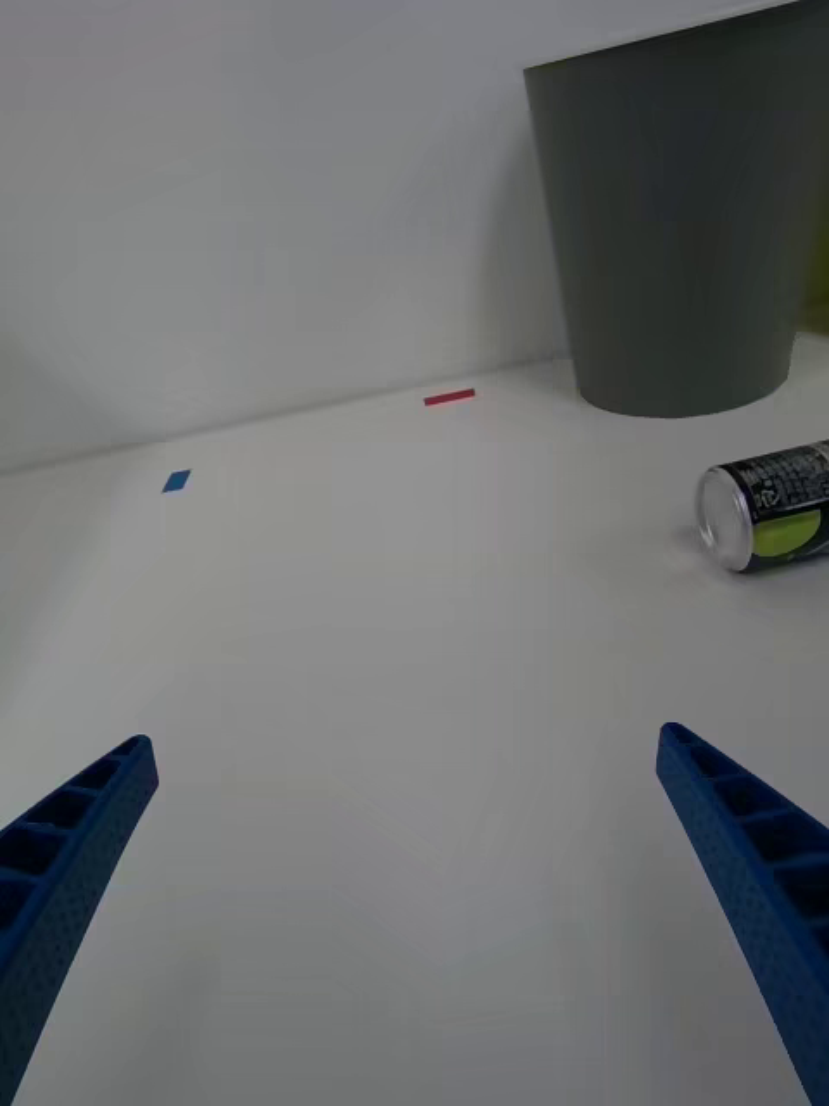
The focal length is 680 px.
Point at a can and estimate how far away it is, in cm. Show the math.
Pixel: (771, 514)
Edges: (756, 456), (782, 565)
Size in pixels = √((782 − 756)² + (565 − 456)²) = 112 px
Physical size ≈ 5.4 cm
Depth = focal length × physical size ÷ size in pixels = 680 × 5.4 ÷ 112 = 32.8 cm
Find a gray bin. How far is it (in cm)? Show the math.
Pixel: (683, 223)
Edges: (675, 32), (735, 408)
Size in pixels = √((735 − 675)² + (408 − 32)²) = 381 px
Physical size ≈ 23.1 cm
Depth = focal length × physical size ÷ size in pixels = 680 × 23.1 ÷ 381 = 41.2 cm
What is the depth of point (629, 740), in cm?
26.3
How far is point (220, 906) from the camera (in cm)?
23.5
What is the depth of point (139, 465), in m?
0.62
